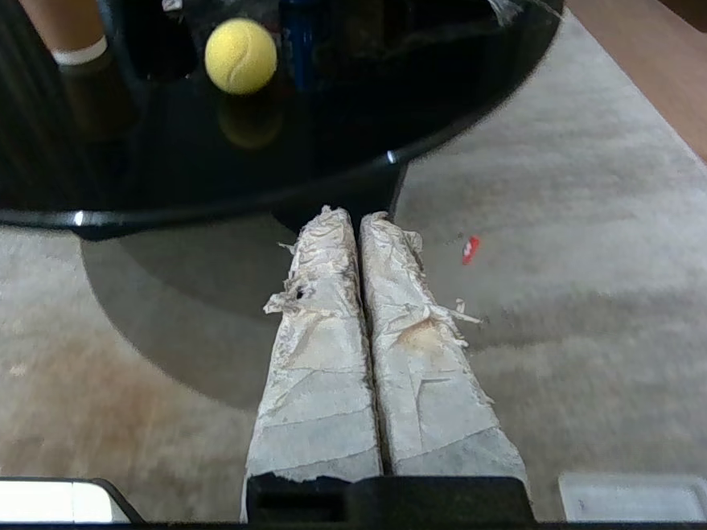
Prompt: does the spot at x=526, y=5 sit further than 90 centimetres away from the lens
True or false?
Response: False

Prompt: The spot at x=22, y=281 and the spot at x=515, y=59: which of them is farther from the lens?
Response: The spot at x=22, y=281

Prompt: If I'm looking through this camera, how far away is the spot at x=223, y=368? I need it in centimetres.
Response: Roughly 77.8 centimetres

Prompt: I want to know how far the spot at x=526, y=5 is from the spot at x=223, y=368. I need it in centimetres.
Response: Roughly 62.7 centimetres

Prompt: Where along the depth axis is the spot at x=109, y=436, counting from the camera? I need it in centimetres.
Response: Roughly 70.9 centimetres

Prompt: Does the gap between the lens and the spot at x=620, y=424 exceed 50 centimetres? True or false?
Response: True

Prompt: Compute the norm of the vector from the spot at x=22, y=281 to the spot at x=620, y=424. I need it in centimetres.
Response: Roughly 98.6 centimetres

